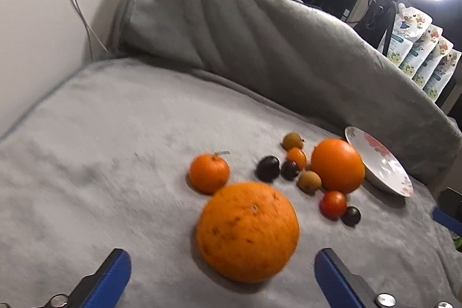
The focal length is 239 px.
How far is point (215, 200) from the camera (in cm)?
16.0
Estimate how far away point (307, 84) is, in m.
0.36
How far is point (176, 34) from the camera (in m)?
0.33
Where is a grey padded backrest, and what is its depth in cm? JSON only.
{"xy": [266, 27], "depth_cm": 30.9}
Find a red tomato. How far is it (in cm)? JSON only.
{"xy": [333, 203], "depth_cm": 24.1}
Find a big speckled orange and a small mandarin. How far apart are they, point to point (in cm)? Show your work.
Big speckled orange: at (247, 232), depth ≈ 14.1 cm
Small mandarin: at (208, 173), depth ≈ 20.2 cm
Gap across the image ≈ 4.7 cm
Depth gap = 20.2 - 14.1 = 6.1 cm
Total distance = √(gap across the image² + depth gap²) = √(4.7² + 6.1²) = 7.7 cm
